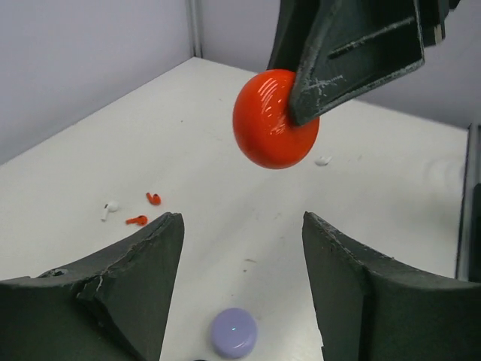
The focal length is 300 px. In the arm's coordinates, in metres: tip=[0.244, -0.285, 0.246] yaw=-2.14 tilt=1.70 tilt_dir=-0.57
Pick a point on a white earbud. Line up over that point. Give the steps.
White earbud: pixel (110, 207)
Spot straight below the gripper: (243, 355)
Offset right in the image ≈ -0.199 m
Offset up in the image ≈ 0.194 m
Image right, in the arm's axes = (cos(yaw), sin(yaw)) = (cos(-2.14), sin(-2.14)) = (-0.539, -0.842)
Image up, in the arm's axes = (-sin(yaw), cos(yaw)) = (0.842, -0.539)
Move = offset right × image right + offset up × image up = -0.199 × (-0.539, -0.842) + 0.194 × (0.842, -0.539) = (0.271, 0.063) m
Goal = tip + move = (0.244, -0.285) + (0.271, 0.063) = (0.515, -0.222) m
Length of the move = √(0.271² + 0.063²) = 0.278 m
Lined up to begin with (within 0.02 m)? 0.278 ≥ 0.02, so no
